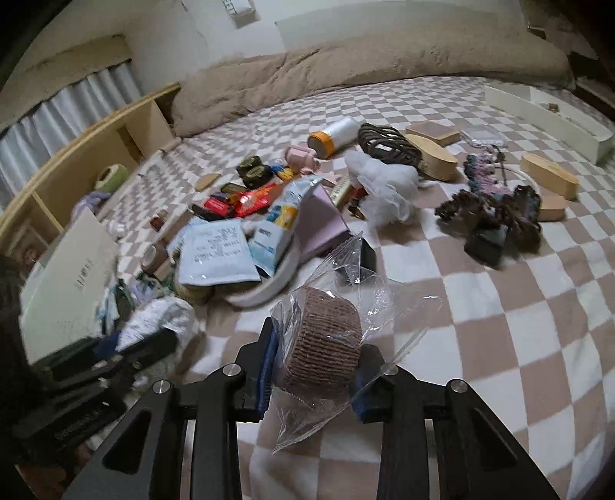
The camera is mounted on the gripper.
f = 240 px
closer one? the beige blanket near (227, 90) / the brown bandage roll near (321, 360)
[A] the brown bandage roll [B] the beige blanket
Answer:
A
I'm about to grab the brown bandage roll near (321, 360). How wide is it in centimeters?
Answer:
2.2 centimeters.
